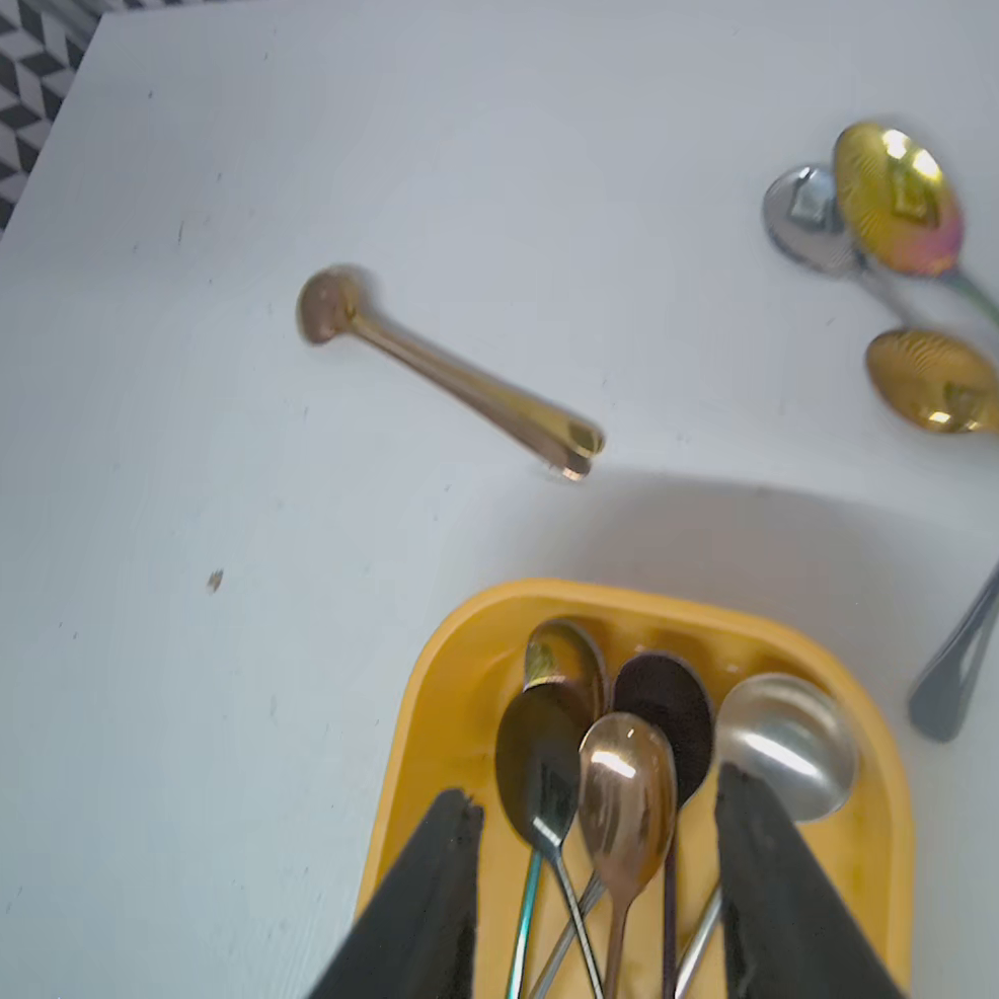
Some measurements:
In the wrist view, the vertical jog that puts the tool tip in line with the rainbow spoon at pixel (893, 190) is 0.039 metres up.
The lateral move that lines the hand up with the gold spoon at pixel (332, 308) is 0.118 metres left.
Relative to the jaws, the side-to-side position of the rainbow spoon at pixel (893, 190) is 0.141 metres right.
